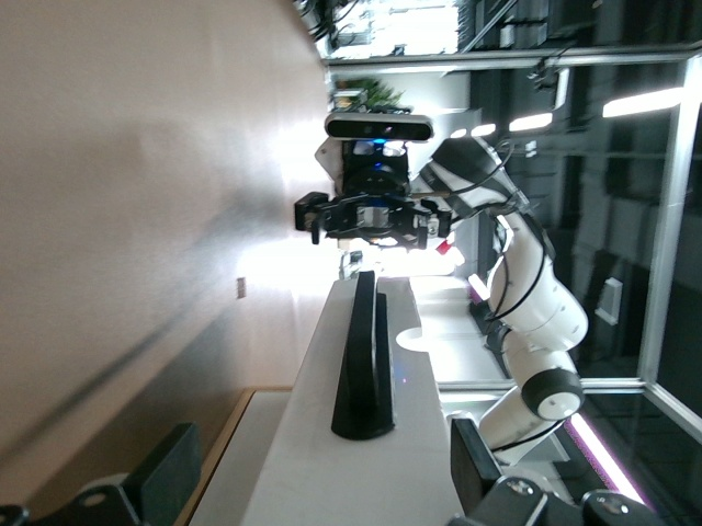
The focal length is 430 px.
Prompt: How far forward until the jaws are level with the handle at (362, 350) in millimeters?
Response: About 78 millimetres.

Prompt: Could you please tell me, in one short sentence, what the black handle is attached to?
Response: The black handle is on a pale grey panel.

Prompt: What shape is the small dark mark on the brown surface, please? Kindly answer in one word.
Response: Rectangular

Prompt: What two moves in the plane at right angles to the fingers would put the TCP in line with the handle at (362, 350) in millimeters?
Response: It needs 15 millimetres right and 9 millimetres up.

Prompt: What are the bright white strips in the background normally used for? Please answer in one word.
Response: Lighting

